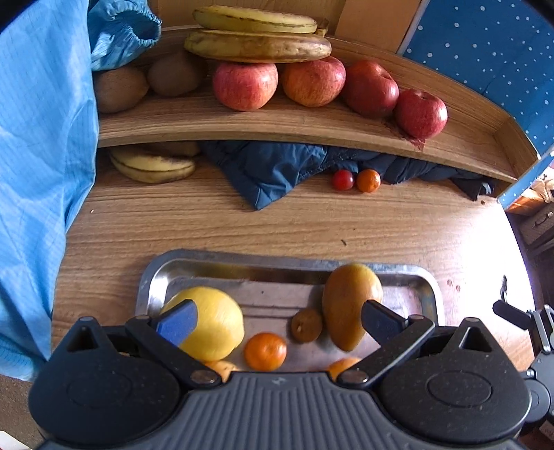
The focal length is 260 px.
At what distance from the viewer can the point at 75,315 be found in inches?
7.22

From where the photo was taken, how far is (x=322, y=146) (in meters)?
0.26

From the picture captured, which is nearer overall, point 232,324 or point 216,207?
point 232,324

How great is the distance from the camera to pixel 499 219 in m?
0.35

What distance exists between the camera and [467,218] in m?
0.33

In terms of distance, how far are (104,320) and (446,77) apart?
1.696 feet

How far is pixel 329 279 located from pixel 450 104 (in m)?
0.35

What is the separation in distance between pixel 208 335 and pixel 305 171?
0.20m

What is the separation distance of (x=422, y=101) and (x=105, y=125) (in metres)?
0.35

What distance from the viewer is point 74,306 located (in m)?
0.19

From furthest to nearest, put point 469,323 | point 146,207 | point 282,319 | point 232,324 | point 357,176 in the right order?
1. point 357,176
2. point 146,207
3. point 282,319
4. point 232,324
5. point 469,323

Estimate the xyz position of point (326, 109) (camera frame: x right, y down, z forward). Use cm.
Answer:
(5.4, -14.8, 26.0)

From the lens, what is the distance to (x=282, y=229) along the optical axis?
264 mm

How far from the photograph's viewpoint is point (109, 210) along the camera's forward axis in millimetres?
237

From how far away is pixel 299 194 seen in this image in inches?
11.29

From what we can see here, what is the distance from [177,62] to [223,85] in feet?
0.22

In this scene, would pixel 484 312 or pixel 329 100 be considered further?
pixel 484 312

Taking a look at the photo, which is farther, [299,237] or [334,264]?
[299,237]

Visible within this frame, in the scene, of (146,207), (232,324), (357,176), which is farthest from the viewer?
(357,176)

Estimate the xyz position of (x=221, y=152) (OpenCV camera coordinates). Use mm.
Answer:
(-63, -96, 264)

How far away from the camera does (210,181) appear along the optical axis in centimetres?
27.5

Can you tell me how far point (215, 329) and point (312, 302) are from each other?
4.01 inches

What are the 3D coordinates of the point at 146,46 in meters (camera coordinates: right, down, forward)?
(-0.127, -0.186, 0.168)
